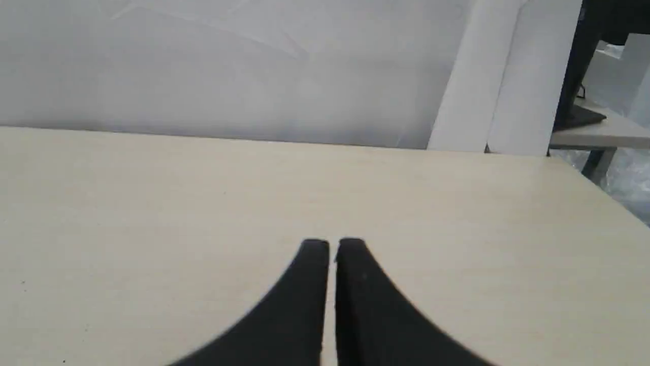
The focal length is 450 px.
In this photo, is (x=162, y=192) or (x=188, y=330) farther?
(x=162, y=192)

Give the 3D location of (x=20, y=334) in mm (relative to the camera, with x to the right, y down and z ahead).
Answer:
(-225, 120, 336)

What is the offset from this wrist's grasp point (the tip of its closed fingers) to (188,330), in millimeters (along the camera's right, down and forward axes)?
(-110, 98, 240)

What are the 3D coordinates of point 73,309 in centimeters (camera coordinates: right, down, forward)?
(-20.2, 11.0, 36.6)

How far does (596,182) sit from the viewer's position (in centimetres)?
106.4

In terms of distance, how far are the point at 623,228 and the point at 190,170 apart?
583 mm

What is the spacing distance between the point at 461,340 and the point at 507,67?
48.8 cm

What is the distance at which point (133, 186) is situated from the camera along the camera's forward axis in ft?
1.815

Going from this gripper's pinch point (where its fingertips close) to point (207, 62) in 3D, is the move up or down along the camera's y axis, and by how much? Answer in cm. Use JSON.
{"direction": "up", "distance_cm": 19.3}

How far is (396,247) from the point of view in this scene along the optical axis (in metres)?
0.501

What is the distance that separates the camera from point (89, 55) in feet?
2.175

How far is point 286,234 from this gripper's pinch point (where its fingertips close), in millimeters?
383

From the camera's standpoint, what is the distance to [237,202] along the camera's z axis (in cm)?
54.8

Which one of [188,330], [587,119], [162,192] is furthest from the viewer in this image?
[587,119]

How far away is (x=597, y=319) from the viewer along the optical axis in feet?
1.409

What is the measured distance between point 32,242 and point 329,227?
296mm

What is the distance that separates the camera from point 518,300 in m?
0.442

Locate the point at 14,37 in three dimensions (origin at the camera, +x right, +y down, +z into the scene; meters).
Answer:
(-0.435, -0.189, 0.638)

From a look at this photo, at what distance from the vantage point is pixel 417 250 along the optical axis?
1.640 ft

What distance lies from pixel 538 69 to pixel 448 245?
0.378 m

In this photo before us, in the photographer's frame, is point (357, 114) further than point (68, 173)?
Yes

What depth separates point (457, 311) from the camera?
0.417 metres

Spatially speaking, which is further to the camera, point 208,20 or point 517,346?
point 208,20

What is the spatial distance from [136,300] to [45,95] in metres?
0.453

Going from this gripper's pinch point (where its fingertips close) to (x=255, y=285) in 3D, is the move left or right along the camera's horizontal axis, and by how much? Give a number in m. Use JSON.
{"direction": "left", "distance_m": 0.066}

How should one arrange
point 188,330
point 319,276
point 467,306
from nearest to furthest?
point 319,276
point 188,330
point 467,306

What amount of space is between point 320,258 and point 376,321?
28 millimetres
